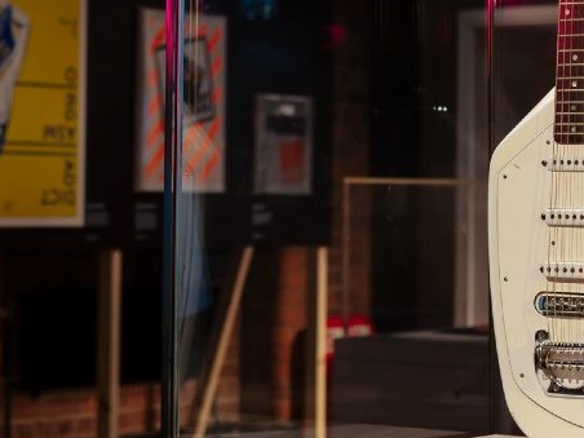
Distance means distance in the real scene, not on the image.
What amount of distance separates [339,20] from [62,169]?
0.99m

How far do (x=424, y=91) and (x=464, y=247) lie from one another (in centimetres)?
33

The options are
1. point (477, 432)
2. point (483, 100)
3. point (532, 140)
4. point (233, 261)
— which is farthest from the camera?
point (233, 261)

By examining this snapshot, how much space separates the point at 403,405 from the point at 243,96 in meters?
1.99

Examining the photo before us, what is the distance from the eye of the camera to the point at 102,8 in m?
4.72

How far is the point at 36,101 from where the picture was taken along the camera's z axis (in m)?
4.60

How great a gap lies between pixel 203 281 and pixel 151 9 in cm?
188

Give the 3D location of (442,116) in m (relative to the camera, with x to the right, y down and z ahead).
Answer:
(0.33, -0.22, 3.23)

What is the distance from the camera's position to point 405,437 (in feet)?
8.08

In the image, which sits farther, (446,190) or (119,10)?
(119,10)

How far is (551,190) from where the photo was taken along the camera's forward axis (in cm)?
196

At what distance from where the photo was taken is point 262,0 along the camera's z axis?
14.4ft

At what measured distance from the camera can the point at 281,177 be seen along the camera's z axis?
470cm

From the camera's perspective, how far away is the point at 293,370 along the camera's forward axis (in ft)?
14.5

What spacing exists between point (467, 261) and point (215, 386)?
3.28 ft

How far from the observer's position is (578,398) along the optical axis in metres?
1.92

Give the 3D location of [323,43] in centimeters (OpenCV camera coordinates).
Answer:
(10, -56, 478)

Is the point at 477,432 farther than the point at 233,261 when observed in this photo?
No

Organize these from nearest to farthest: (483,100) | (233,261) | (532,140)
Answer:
(532,140) < (483,100) < (233,261)

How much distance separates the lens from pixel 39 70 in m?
4.59

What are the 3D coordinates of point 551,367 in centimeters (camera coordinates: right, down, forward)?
(34, 20, 196)

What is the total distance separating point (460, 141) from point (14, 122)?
1.82 m
